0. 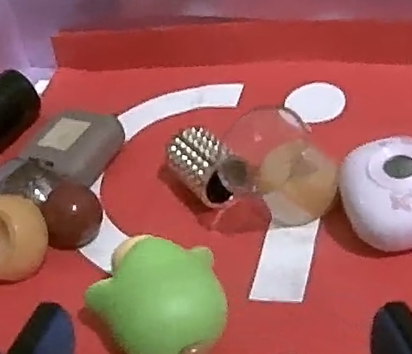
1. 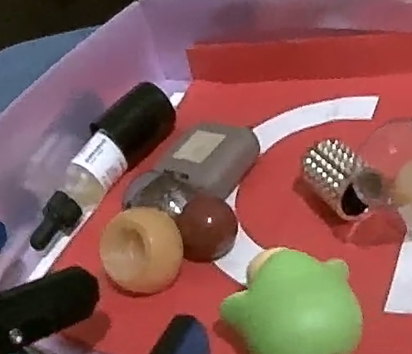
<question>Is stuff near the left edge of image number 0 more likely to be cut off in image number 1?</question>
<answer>No.</answer>
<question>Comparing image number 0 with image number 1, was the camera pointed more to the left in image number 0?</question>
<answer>No.</answer>
